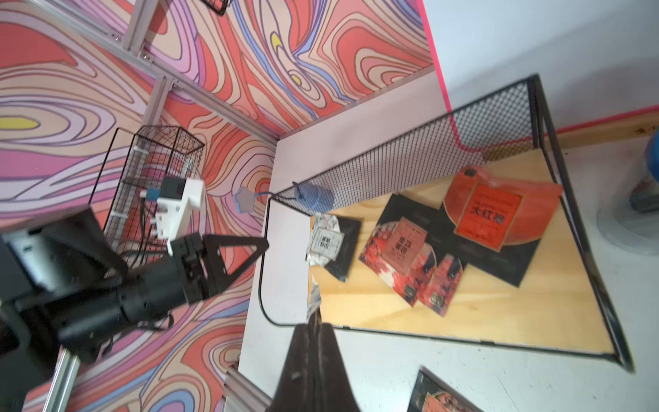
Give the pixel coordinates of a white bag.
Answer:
(314, 300)

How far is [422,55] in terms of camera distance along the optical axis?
499mm

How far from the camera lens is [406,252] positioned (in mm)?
261

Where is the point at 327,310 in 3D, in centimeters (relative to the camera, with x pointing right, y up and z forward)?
(1.2, -13.6, 32.4)

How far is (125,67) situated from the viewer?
22.58 inches

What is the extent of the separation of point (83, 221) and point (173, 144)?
46.1 centimetres

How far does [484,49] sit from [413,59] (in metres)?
0.273

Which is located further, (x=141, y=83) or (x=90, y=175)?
(x=141, y=83)

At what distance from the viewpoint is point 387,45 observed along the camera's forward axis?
495 mm

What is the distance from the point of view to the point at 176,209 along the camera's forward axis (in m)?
0.281

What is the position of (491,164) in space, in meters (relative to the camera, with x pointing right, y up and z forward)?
(0.176, 0.039, 0.235)

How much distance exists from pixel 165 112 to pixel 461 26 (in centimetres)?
68.5

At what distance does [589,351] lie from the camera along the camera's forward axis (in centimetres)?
16.1

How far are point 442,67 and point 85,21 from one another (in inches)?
29.66

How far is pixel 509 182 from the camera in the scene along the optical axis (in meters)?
0.217

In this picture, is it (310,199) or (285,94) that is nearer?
(310,199)

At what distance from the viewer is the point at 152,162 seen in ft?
1.896
